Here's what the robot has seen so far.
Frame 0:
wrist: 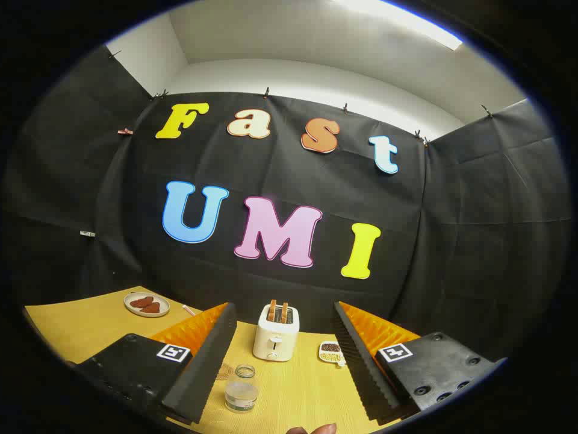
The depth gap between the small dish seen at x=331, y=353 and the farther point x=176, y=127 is 0.388 m.
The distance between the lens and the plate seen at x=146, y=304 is 0.567 m.
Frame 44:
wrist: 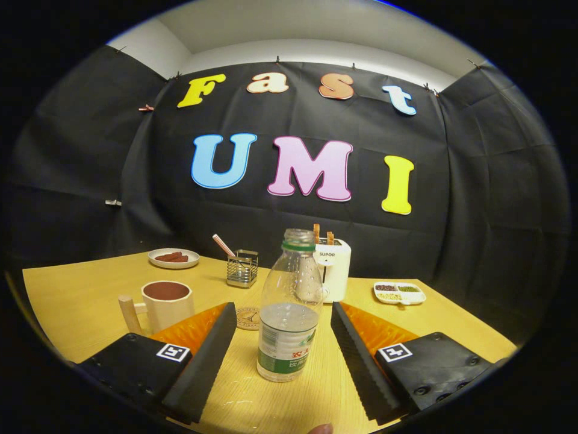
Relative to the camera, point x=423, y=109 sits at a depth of 0.764 m.
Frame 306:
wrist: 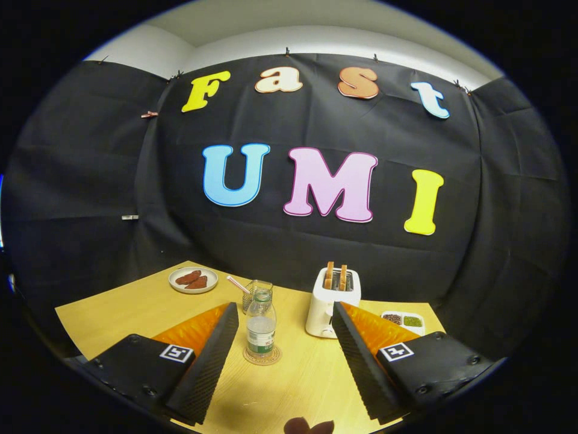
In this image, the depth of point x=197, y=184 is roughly 0.849 m.
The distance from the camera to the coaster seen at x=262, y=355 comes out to 0.319 m.
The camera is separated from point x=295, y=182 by 0.740 m.
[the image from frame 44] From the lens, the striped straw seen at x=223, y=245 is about 0.496 m away.
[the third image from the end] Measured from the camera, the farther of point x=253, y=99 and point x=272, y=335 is point x=253, y=99.
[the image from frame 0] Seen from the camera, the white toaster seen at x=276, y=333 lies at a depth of 0.438 m.
